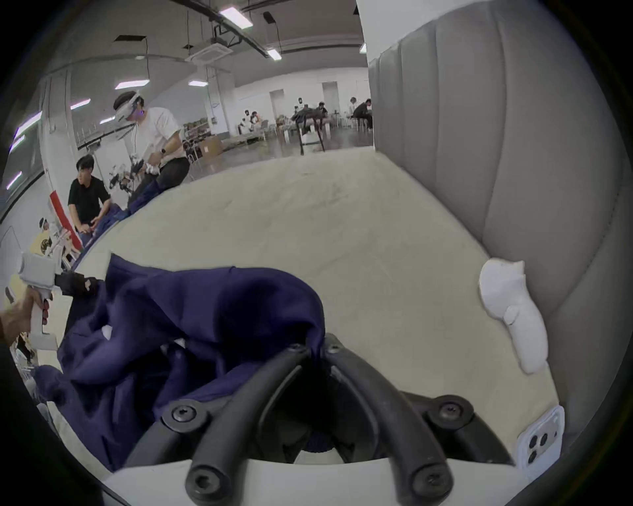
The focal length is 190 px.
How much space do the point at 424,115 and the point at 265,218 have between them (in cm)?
38.8

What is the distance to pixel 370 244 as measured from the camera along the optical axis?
24.4 cm

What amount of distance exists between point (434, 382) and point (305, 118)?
2964 millimetres

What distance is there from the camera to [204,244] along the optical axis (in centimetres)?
29.8

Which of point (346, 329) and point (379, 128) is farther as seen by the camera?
point (379, 128)

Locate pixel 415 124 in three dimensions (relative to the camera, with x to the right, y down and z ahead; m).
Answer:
(0.224, -0.291, 0.320)

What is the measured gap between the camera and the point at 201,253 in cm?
27.9

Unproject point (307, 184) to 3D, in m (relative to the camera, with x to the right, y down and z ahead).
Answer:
(-0.022, -0.164, 0.430)

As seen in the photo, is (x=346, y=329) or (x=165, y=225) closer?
(x=346, y=329)

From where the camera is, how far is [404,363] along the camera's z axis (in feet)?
0.424

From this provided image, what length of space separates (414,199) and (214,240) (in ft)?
1.260

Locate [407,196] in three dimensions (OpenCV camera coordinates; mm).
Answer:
(185, -116, 340)

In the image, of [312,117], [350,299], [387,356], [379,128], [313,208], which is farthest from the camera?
[312,117]

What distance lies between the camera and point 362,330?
6.26 inches

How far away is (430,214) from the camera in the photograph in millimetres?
284

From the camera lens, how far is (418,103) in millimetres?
275

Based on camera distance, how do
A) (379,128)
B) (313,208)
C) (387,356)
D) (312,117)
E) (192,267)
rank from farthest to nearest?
1. (312,117)
2. (379,128)
3. (313,208)
4. (192,267)
5. (387,356)

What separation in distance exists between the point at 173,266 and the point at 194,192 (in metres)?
0.463

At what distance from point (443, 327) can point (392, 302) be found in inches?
2.33

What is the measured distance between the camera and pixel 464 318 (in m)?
0.144

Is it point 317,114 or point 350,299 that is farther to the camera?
point 317,114

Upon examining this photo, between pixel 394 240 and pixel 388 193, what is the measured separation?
0.511 ft

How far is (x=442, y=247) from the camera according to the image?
0.223 metres
